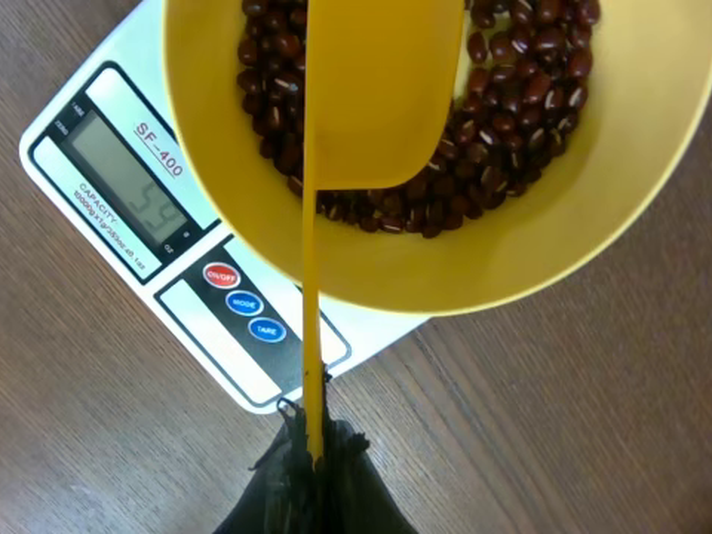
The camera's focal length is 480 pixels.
Pixel (129, 202) or pixel (335, 63): which one is nearer the camera?
pixel (335, 63)
Give me the range from the camera to pixel (405, 60).
13.6 cm
What depth would a depth sensor at the camera report for pixel (321, 233)?
15.0 cm
Okay, pixel (432, 374) versus pixel (334, 180): which one's closer to the camera?
pixel (334, 180)
How far back from the lens is pixel (349, 206)?
15.5 cm
Calculate the distance from pixel (334, 180) to pixel (335, 63).
3.2 cm
